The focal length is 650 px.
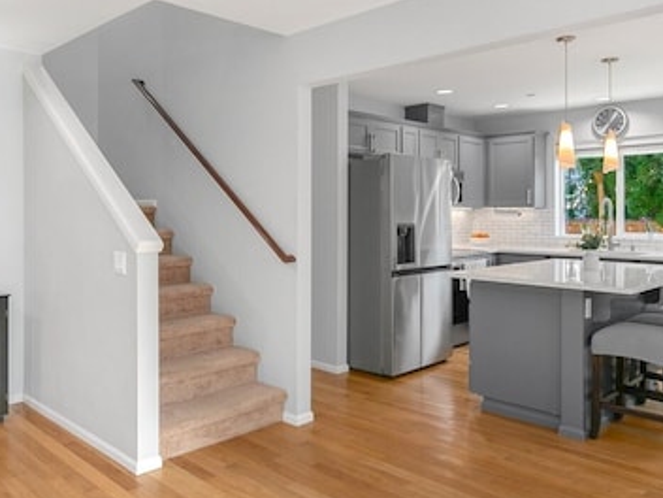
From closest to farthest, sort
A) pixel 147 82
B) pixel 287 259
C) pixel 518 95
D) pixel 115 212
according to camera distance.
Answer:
pixel 115 212 < pixel 287 259 < pixel 147 82 < pixel 518 95

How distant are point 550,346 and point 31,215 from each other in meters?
3.39

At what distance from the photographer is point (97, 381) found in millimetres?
3431

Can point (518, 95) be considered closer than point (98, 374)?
No

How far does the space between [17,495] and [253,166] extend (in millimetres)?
2337

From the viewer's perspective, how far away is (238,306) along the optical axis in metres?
4.34

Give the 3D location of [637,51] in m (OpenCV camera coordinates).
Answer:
(2.20, -1.42, 4.97)

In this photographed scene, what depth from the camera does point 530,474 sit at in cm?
328

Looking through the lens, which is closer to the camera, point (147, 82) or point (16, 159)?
point (16, 159)

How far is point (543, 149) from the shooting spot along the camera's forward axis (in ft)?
24.7

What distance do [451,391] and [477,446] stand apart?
3.83ft

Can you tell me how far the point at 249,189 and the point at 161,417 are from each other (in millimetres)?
1575

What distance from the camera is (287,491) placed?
299cm

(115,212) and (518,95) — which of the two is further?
(518,95)

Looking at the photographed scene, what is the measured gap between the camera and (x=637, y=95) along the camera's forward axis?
662 cm

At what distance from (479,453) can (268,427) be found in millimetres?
1236

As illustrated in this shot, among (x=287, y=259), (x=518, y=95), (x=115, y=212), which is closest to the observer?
(x=115, y=212)

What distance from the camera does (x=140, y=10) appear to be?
17.1ft

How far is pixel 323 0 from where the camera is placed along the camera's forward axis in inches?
133

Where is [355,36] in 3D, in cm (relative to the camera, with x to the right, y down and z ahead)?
(12, -115, 358)

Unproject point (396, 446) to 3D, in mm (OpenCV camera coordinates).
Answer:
(360, 1113, 3645)

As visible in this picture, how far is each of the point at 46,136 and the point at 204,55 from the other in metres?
1.27

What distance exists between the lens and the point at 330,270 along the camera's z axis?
540 centimetres
